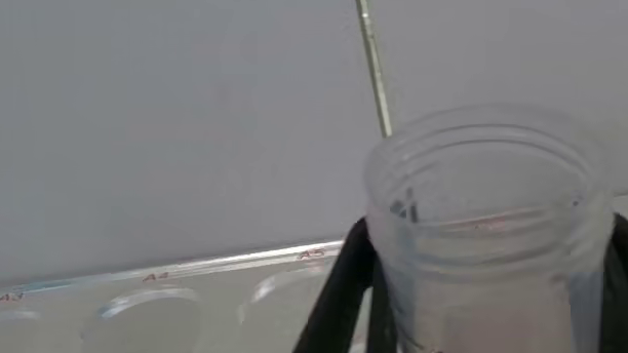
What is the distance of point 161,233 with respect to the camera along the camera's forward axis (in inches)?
11.46

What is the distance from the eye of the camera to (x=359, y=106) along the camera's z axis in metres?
0.25

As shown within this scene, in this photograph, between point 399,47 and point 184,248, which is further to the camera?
point 184,248

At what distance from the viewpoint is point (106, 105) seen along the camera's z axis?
261 mm

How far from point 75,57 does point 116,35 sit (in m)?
0.02

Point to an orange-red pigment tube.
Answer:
(491, 309)

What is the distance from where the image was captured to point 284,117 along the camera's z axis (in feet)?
0.84

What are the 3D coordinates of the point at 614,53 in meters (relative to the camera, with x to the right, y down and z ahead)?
(0.111, -0.046, 0.237)

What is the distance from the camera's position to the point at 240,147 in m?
0.27

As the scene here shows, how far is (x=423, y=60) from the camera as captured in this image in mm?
241

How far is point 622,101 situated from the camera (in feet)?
0.81

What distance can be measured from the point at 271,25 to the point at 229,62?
0.069ft

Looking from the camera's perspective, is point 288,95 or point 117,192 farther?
point 117,192

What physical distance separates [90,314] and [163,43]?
114 mm

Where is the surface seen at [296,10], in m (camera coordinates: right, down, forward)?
(-0.005, -0.055, 0.234)

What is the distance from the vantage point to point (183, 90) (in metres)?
0.26

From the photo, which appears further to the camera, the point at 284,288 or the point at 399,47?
the point at 284,288

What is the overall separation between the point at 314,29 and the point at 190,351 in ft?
0.41
